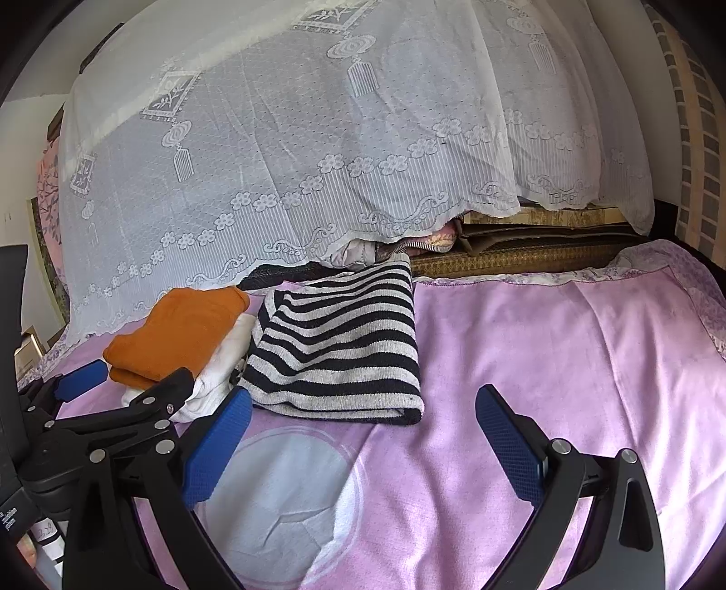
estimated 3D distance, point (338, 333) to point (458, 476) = 20 cm
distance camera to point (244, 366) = 27 cm
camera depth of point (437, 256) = 56 cm
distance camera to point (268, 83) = 43 cm
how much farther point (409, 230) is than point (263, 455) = 28 cm
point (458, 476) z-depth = 18 cm
